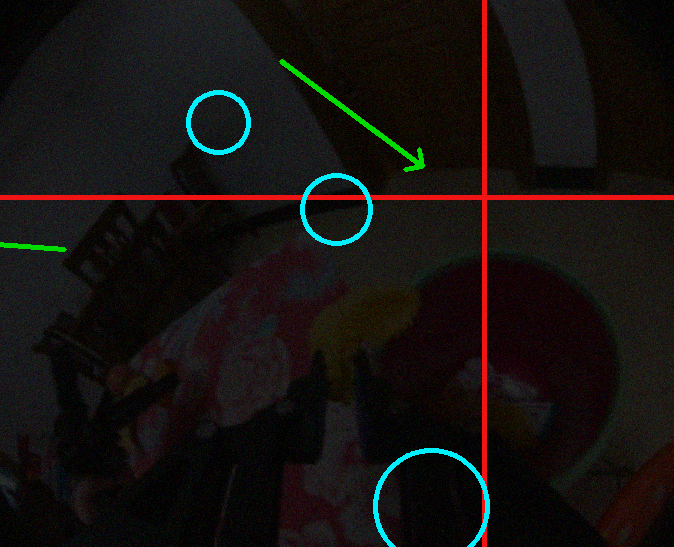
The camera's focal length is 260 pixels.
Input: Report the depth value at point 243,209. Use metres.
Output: 1.86 m
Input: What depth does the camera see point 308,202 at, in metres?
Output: 1.61 m
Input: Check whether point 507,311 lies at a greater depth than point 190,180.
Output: no
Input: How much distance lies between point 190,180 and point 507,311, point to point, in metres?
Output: 2.08 m
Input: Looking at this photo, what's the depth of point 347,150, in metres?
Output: 1.19 m
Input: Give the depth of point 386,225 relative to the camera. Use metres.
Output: 1.25 m
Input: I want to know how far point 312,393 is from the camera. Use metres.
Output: 0.09 m
